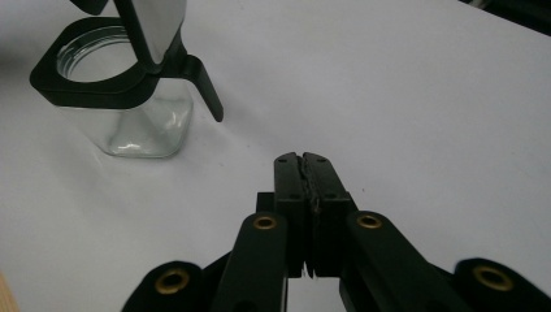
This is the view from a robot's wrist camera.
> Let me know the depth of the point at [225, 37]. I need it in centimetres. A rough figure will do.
31 centimetres.
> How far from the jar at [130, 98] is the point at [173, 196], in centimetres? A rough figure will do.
8 centimetres.
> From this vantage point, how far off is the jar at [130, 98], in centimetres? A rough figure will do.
17 centimetres.
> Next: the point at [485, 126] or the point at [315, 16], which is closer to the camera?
The point at [485, 126].
